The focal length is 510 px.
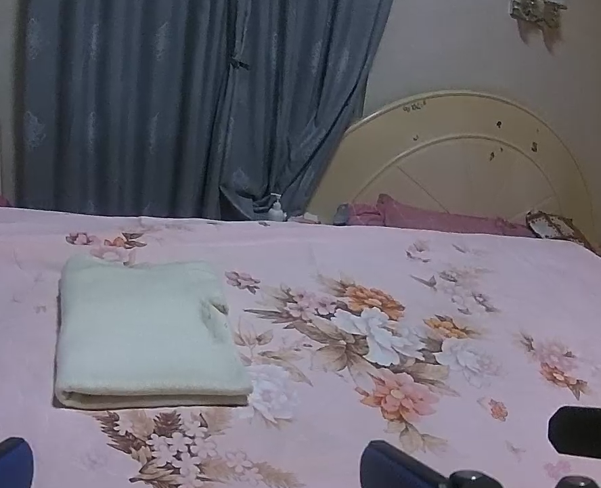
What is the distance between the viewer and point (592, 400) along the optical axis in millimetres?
594

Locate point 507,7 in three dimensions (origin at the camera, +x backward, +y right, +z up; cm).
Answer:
(-212.8, 105.1, 117.0)

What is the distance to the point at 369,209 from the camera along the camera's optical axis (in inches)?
87.23

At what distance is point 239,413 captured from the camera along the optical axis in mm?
454

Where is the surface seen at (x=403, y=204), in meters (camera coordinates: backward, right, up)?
(-2.282, 0.473, 0.190)

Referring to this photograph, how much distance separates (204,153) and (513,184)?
153.2 centimetres

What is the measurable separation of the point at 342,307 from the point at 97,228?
43.7cm

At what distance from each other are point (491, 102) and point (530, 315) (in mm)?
1716

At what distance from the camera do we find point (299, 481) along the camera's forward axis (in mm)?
383

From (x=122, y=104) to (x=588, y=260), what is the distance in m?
1.657

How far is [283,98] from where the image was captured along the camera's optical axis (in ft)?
6.475

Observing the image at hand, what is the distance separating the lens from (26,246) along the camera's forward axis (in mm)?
697

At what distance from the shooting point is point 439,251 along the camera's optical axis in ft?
3.356

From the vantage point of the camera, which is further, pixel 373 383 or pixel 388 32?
pixel 388 32

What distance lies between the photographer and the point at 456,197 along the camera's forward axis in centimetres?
234.4

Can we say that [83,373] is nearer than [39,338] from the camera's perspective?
Yes

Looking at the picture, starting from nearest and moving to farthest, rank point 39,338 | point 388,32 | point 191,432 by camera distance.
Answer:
1. point 191,432
2. point 39,338
3. point 388,32

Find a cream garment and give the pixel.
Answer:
[147, 336]
